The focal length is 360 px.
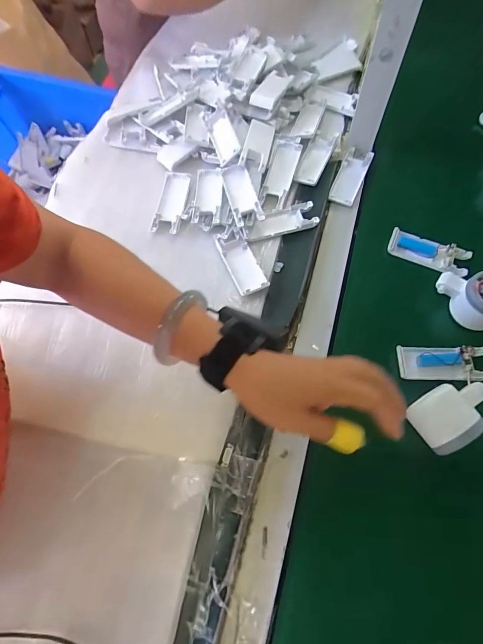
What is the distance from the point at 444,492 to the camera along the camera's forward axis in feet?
1.472

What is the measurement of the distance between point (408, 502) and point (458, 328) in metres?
0.230

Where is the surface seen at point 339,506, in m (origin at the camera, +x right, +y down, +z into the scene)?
(0.124, 0.234, 0.460)

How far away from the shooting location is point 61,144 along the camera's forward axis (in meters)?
0.846

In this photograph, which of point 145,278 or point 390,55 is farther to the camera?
point 390,55

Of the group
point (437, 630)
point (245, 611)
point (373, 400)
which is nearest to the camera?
point (373, 400)

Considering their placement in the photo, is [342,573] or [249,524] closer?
[249,524]

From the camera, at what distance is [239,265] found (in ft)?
1.604

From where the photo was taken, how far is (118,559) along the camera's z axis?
367 millimetres

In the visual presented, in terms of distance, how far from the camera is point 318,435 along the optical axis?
28.3 centimetres

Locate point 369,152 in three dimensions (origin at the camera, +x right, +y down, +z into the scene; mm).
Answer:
(197, -261, 558)

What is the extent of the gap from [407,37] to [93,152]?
47.1 cm

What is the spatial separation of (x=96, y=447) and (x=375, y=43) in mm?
590

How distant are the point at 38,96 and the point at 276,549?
0.980 meters

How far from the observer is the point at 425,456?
0.461 m

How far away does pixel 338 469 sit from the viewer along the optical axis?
0.472 meters

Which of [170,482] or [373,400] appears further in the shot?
[170,482]

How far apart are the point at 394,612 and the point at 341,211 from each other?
50.7 cm

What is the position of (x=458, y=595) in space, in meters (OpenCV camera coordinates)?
(0.244, 0.306, 0.406)

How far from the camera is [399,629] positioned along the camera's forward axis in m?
0.391

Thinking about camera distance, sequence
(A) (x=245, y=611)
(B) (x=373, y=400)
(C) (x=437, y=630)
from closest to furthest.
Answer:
(B) (x=373, y=400), (A) (x=245, y=611), (C) (x=437, y=630)

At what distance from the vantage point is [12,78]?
783 mm

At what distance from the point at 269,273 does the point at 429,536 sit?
37.9 centimetres
